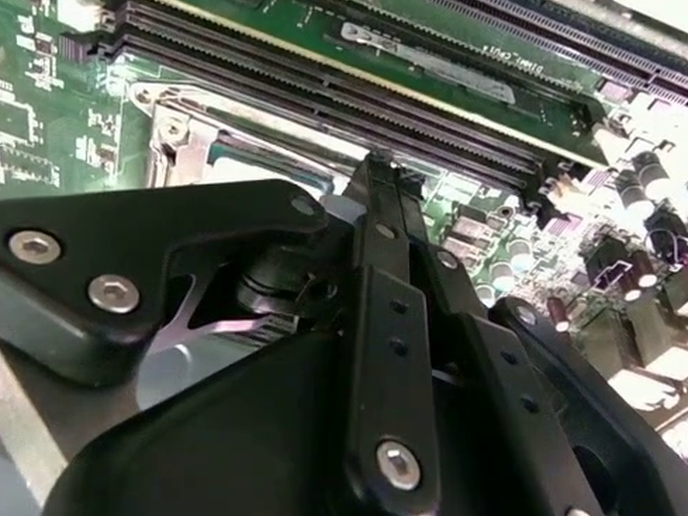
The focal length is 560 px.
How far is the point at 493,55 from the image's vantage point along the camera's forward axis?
0.15 m

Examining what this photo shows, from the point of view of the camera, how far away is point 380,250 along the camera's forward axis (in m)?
0.11

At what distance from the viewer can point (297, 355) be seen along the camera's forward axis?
82 mm

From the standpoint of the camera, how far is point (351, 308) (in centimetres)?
8.9

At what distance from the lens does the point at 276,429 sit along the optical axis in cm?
6.9

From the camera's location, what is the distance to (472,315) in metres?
0.10

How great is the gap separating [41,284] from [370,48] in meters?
0.10

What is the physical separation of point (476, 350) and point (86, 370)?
0.06 metres

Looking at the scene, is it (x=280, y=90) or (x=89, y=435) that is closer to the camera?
(x=89, y=435)

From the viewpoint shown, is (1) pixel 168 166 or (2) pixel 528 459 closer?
(2) pixel 528 459

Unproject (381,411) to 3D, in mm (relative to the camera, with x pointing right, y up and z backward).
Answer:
(5, -18, -69)

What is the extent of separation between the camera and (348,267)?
0.10m

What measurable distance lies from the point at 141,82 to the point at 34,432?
0.430 ft

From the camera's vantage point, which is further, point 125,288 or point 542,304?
point 542,304

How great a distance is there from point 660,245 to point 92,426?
0.17 metres

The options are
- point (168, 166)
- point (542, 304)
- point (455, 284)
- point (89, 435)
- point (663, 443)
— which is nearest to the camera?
point (89, 435)

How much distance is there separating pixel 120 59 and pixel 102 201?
10.4 centimetres

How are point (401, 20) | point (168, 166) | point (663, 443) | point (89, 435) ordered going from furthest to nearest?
point (168, 166)
point (401, 20)
point (663, 443)
point (89, 435)

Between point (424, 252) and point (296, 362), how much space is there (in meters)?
0.05

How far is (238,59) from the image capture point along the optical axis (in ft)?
0.53

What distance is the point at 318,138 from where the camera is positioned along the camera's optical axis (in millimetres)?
177

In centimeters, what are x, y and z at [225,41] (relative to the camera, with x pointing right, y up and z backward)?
(-3.3, 6.1, -15.4)

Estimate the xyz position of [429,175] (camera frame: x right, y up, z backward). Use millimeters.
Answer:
(28, 28, -184)
